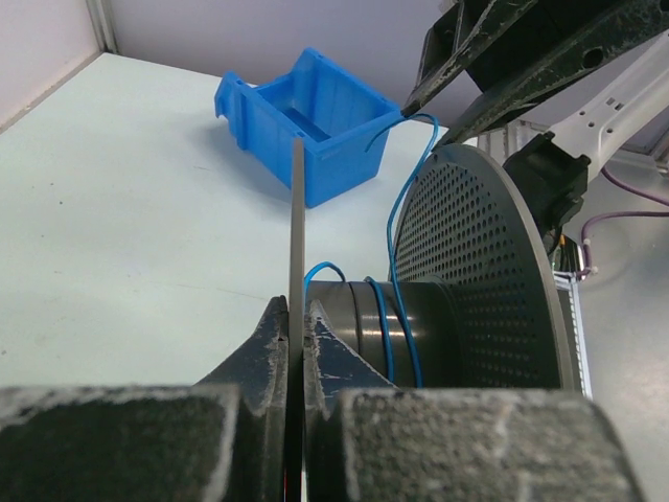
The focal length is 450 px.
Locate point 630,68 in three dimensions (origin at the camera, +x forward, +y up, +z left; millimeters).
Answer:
(497, 194, -314)

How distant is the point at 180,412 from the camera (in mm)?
32

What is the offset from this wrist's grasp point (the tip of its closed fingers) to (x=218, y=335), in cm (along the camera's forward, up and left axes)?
(32.4, -7.1, 11.2)

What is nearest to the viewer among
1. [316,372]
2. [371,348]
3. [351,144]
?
[316,372]

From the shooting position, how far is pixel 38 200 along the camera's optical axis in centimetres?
56.6

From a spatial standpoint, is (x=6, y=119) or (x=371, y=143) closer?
(x=371, y=143)

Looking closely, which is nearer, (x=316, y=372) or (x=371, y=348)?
(x=316, y=372)

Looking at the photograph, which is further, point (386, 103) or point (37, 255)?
point (386, 103)

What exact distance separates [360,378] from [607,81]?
82.3cm

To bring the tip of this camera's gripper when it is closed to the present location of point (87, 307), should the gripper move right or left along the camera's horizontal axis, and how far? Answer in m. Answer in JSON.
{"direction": "left", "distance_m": 0.259}

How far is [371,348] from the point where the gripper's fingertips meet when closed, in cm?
3.1

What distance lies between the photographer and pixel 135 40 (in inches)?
33.67

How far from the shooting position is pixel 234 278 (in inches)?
20.65

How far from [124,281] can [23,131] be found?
35.5 centimetres

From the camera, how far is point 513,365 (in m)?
0.126

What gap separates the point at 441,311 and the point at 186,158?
1.875 ft

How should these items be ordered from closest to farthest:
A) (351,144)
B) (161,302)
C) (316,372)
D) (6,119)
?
(316,372)
(161,302)
(351,144)
(6,119)

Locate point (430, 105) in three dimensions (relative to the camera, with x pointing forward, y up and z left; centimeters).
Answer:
(81.6, 26.0, -16.9)

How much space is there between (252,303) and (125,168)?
29.6 cm

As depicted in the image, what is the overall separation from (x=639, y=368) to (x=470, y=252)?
0.477 meters

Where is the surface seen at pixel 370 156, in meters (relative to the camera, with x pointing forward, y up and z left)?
(0.620, 0.129, -0.048)

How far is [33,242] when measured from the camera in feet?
1.708

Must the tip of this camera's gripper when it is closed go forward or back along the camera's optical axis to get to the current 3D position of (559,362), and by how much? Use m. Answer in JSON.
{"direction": "back", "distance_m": 0.040}

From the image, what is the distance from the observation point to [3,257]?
502mm

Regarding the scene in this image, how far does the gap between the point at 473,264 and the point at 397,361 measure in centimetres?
4.2

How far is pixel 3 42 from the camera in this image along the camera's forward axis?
640mm

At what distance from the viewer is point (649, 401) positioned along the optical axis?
0.488 meters
